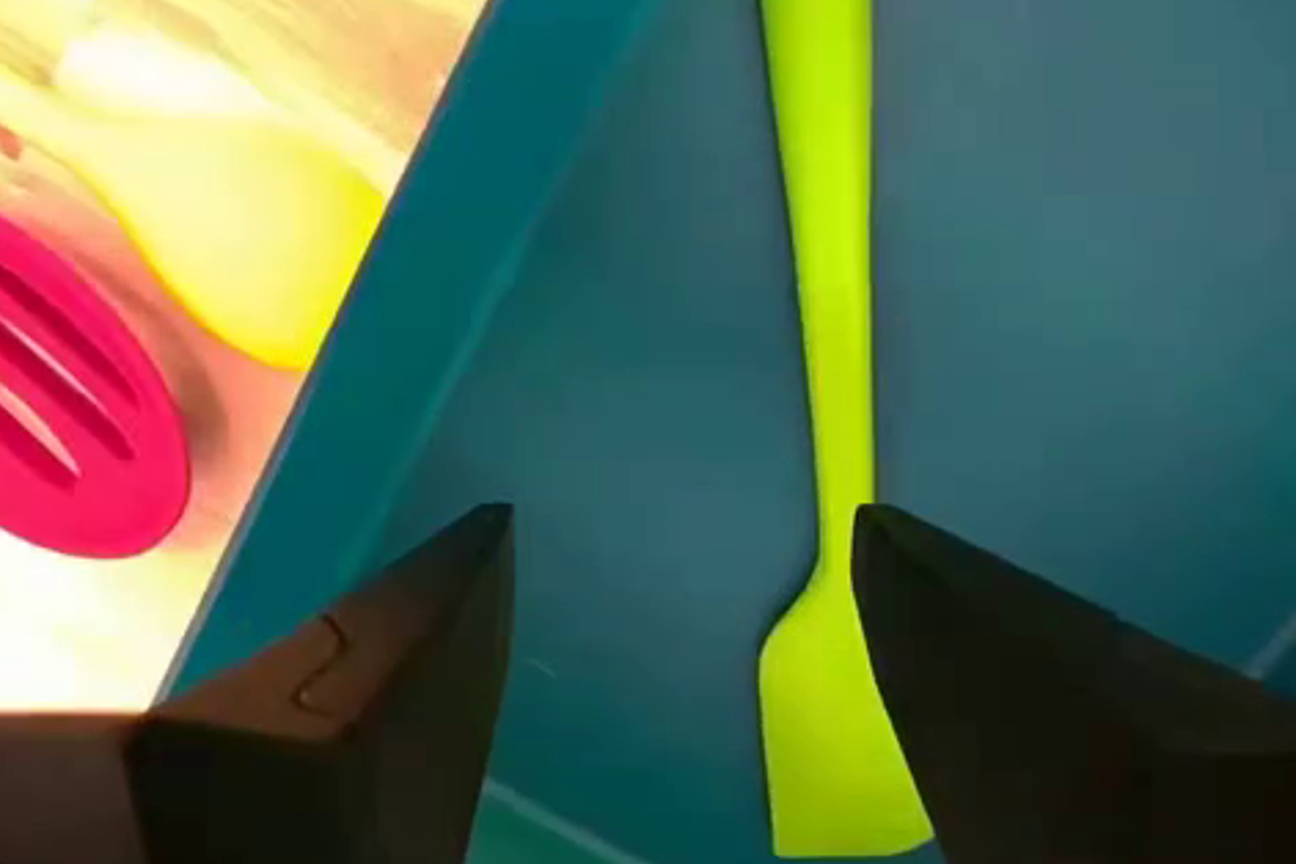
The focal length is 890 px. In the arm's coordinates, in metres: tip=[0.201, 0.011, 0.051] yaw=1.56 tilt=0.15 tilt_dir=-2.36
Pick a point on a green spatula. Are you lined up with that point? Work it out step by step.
Green spatula: at (824, 301)
Where the gripper would land: (693, 401)
Offset right in the image ≈ 0.023 m
Offset up in the image ≈ 0.020 m
Image right, in the arm's axes = (cos(yaw), sin(yaw)) = (cos(1.56), sin(1.56)) = (0.011, 1.000)
Image up, in the arm's axes = (-sin(yaw), cos(yaw)) = (-1.000, 0.011)
Move = offset right · image right + offset up · image up = 0.023 · (0.011, 1.000) + 0.020 · (-1.000, 0.011) = (-0.020, 0.023) m
Goal = tip + move = (0.201, 0.011) + (-0.020, 0.023) = (0.181, 0.034) m
Distance to move = √((-0.020)² + 0.023²) = 0.030 m
Lined up (within 0.02 m)? 0.030 ≥ 0.02, so no
